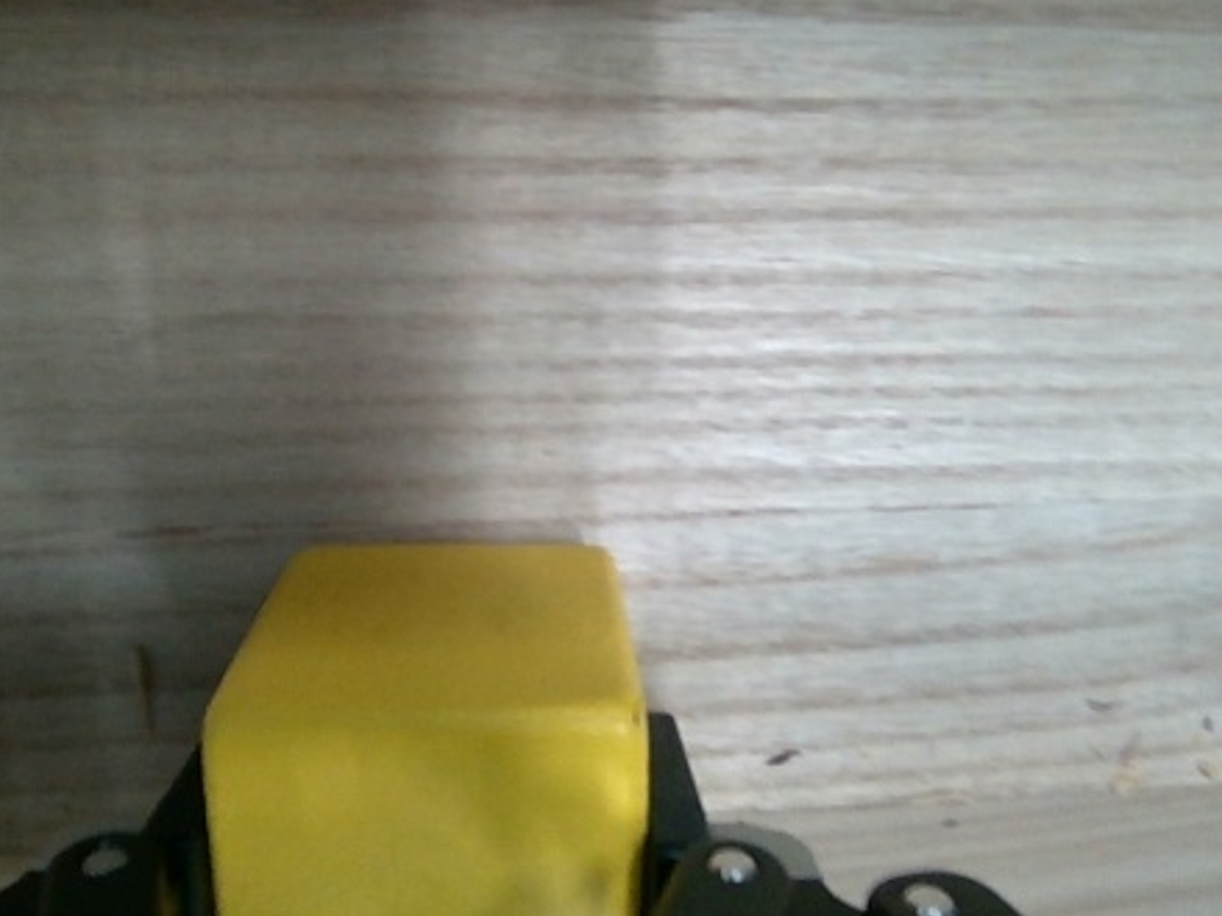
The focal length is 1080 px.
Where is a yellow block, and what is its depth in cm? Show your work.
Pixel: (427, 730)
Edges: (207, 794), (647, 794)
Apparent size = 647 − 207 = 440 px
Real size ≈ 4.9 cm
Distance from the camera = focal length × real size / apparent size = 1080 × 4.9 / 440 = 12.0 cm
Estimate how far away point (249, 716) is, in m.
0.120
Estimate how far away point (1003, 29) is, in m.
0.162
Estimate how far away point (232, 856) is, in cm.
12.0
